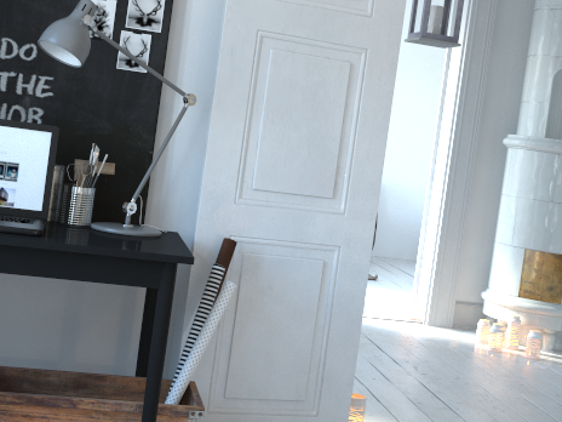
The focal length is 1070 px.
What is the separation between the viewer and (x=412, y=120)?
11227mm

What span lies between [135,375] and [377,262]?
22.9 ft

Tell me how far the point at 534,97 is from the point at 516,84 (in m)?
0.39

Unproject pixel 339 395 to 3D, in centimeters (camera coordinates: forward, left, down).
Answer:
(395, -22, 68)

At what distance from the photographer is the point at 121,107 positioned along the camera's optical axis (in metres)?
3.75

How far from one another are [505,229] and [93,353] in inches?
147

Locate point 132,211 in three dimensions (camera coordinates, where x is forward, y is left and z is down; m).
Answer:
(3.56, 0.48, 0.00)

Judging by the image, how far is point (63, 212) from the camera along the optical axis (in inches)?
138

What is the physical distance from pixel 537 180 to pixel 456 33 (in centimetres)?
170

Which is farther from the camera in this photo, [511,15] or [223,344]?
[511,15]

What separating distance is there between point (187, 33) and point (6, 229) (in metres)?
1.09

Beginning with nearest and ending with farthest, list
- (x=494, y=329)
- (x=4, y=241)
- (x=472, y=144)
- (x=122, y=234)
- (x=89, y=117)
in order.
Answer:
(x=4, y=241) < (x=122, y=234) < (x=89, y=117) < (x=494, y=329) < (x=472, y=144)

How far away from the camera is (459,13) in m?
5.38

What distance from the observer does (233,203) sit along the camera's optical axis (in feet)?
12.3

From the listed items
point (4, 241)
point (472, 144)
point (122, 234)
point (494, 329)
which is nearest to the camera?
point (4, 241)

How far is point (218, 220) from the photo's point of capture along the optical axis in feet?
12.2

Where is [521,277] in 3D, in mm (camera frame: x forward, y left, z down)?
(6800, -1537, 423)

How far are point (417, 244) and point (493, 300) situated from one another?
4.46 meters

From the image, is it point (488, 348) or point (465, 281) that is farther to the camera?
point (465, 281)

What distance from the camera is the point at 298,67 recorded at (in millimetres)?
3763

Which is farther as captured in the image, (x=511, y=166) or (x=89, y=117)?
(x=511, y=166)

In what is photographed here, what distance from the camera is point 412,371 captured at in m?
5.65

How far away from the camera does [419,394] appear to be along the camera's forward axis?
5.13 meters
